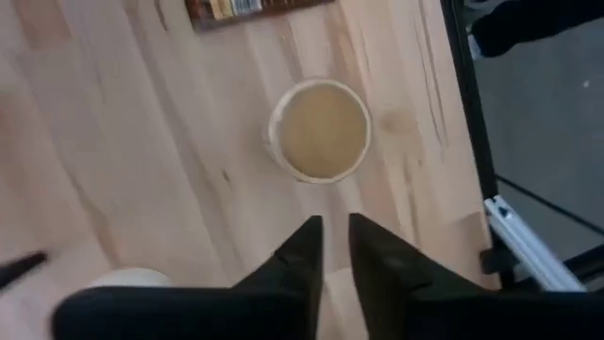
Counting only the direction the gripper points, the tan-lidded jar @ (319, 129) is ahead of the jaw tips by 7 cm.
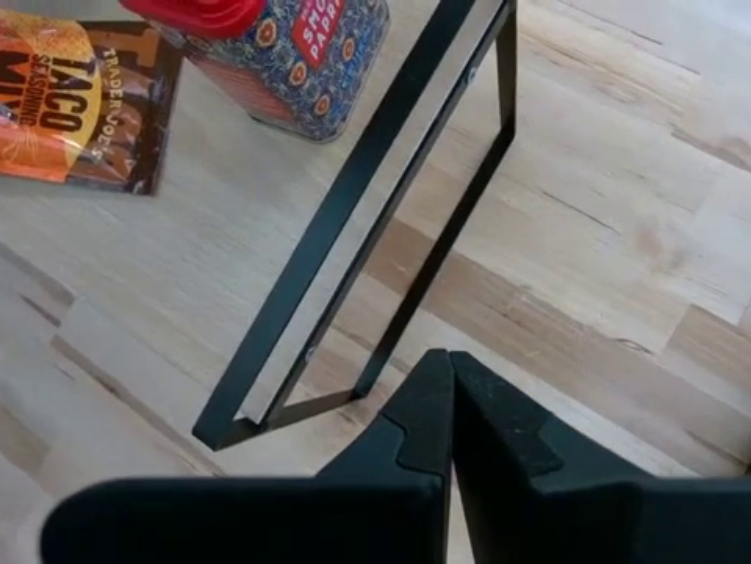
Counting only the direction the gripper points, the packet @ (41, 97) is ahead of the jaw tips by 14 cm.
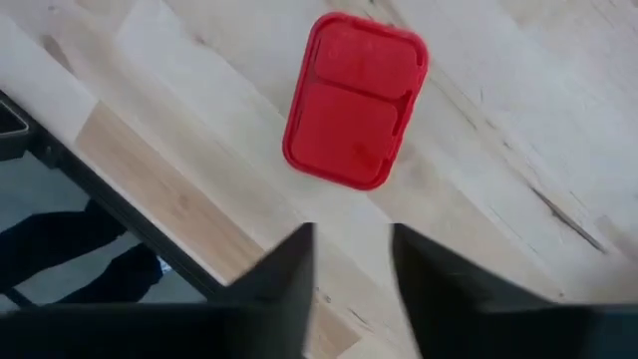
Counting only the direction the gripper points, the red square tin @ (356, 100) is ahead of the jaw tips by 4 cm.
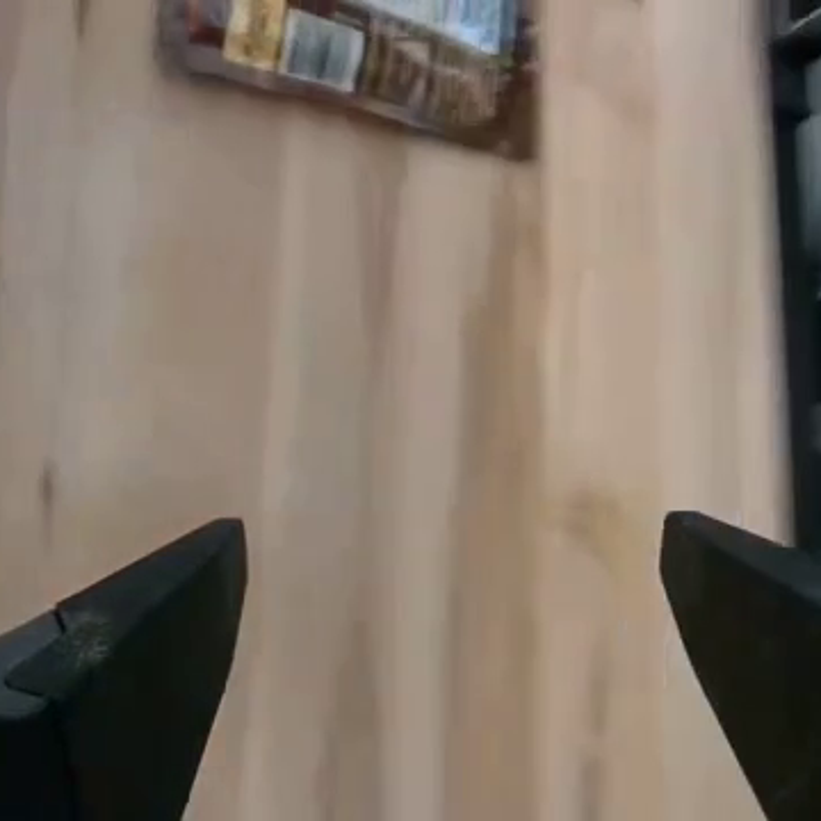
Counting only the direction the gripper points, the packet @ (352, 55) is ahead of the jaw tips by 16 cm.
